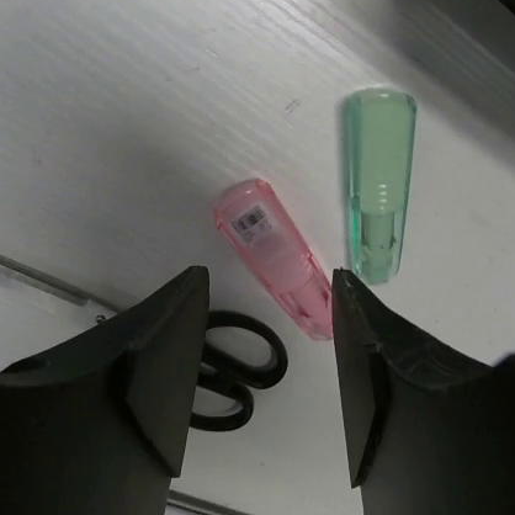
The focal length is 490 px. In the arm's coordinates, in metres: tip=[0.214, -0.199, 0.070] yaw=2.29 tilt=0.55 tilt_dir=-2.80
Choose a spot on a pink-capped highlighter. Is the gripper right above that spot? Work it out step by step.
Pink-capped highlighter: at (251, 216)
Going straight down, the gripper lands at: (246, 222)
Offset right in the picture ≈ 0.003 m
Offset up in the picture ≈ 0.003 m
Picture right, in the arm's axes = (cos(yaw), sin(yaw)) = (cos(2.29), sin(2.29)) = (-0.659, 0.752)
Picture up, in the arm's axes = (-sin(yaw), cos(yaw)) = (-0.752, -0.659)
Move = offset right * picture right + offset up * picture up = 0.003 * (-0.659, 0.752) + 0.003 * (-0.752, -0.659) = (-0.004, 0.000) m
New position = tip + move = (0.214, -0.199) + (-0.004, 0.000) = (0.210, -0.199) m
Distance to move = sqrt((-0.004)^2 + 0.000^2) = 0.004 m
Lined up (within 0.02 m)? 0.004 < 0.02, so yes
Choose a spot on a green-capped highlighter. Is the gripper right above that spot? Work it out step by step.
Green-capped highlighter: at (381, 115)
Going straight down, the gripper lands at: (246, 222)
Offset right in the picture ≈ 0.053 m
Offset up in the picture ≈ 0.042 m
Picture right, in the arm's axes = (cos(yaw), sin(yaw)) = (cos(2.29), sin(2.29)) = (-0.659, 0.752)
Picture up, in the arm's axes = (-sin(yaw), cos(yaw)) = (-0.752, -0.659)
Move = offset right * picture right + offset up * picture up = 0.053 * (-0.659, 0.752) + 0.042 * (-0.752, -0.659) = (-0.067, 0.012) m
New position = tip + move = (0.214, -0.199) + (-0.067, 0.012) = (0.147, -0.187) m
Distance to move = sqrt((-0.067)^2 + 0.012^2) = 0.068 m
Lined up (within 0.02 m)? 0.068 >= 0.02, so no
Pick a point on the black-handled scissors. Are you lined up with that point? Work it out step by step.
Black-handled scissors: at (227, 376)
Going straight down, the gripper lands at: (246, 222)
Offset right in the picture ≈ -0.010 m
Offset up in the picture ≈ -0.079 m
Picture right, in the arm's axes = (cos(yaw), sin(yaw)) = (cos(2.29), sin(2.29)) = (-0.659, 0.752)
Picture up, in the arm's axes = (-sin(yaw), cos(yaw)) = (-0.752, -0.659)
Move = offset right * picture right + offset up * picture up = -0.010 * (-0.659, 0.752) + (-0.079) * (-0.752, -0.659) = (0.066, 0.045) m
New position = tip + move = (0.214, -0.199) + (0.066, 0.045) = (0.280, -0.154) m
Distance to move = sqrt(0.066^2 + 0.045^2) = 0.080 m
Lined up (within 0.02 m)? 0.080 >= 0.02, so no
